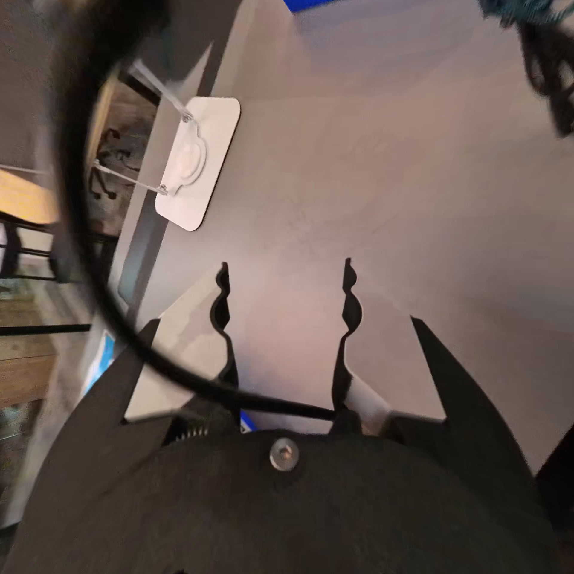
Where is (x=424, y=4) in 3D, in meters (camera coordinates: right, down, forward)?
(0.139, -0.287, 0.244)

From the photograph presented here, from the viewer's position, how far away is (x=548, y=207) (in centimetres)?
18.4

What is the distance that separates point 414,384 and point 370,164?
0.849 feet

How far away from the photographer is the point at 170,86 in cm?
50.9

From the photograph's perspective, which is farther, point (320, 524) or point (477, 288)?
point (477, 288)

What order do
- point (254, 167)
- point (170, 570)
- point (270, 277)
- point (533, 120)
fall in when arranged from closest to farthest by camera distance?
1. point (170, 570)
2. point (533, 120)
3. point (270, 277)
4. point (254, 167)

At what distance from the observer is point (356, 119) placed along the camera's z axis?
0.903ft

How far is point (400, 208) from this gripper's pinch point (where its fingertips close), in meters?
0.158

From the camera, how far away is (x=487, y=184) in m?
0.205

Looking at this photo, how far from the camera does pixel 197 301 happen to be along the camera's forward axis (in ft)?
0.323

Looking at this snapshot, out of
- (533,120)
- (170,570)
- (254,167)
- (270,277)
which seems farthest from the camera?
(254,167)

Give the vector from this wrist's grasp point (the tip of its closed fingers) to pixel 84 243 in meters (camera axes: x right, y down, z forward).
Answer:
(-0.035, 0.008, -0.110)

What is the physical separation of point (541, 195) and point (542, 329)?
10.3 centimetres

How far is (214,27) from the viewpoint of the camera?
1.439ft

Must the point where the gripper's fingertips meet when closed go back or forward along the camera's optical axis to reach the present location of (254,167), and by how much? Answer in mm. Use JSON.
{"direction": "forward", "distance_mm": 205}

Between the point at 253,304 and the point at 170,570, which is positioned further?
the point at 253,304

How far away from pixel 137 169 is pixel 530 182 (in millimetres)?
2573

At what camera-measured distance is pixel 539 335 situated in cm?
18.1

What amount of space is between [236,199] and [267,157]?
0.251ft

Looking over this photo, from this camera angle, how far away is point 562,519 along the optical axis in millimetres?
175

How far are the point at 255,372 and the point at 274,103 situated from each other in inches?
14.91

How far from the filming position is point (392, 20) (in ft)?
0.854

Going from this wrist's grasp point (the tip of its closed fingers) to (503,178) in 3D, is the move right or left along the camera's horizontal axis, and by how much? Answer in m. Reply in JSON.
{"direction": "right", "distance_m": 0.179}

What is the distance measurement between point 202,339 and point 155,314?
0.451 m

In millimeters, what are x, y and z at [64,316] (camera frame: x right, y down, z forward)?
(-2519, 333, 2725)

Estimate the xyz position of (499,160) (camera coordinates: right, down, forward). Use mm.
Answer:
(178, -107, 202)

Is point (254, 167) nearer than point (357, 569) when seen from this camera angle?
No
